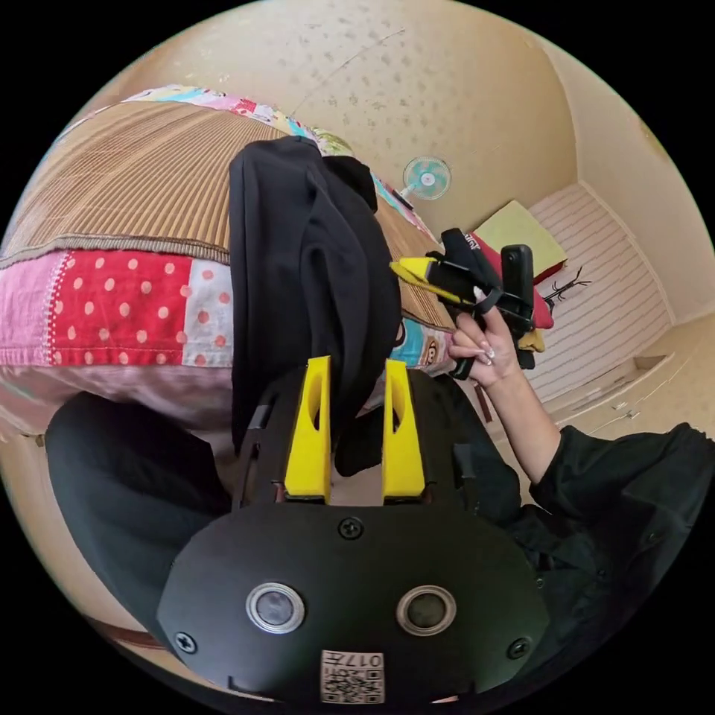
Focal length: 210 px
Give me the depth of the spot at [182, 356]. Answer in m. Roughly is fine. About 0.16 m.
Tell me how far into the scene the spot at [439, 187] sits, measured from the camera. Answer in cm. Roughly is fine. About 144 cm.
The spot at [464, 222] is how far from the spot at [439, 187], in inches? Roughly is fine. About 42 in.
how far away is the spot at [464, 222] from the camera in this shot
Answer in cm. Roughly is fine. About 223 cm.
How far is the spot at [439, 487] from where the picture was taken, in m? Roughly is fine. About 0.06 m.
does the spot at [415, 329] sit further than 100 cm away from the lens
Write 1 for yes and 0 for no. 0
